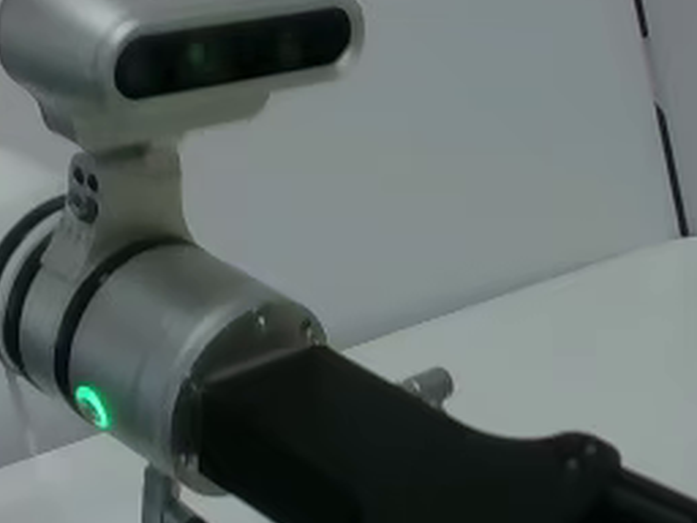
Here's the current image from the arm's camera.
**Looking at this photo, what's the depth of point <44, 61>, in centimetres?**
~41.4 centimetres.

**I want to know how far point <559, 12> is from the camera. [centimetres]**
~93.6 centimetres.

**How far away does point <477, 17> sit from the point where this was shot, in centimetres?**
~92.1 centimetres.

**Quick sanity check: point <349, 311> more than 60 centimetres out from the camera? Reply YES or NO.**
YES.

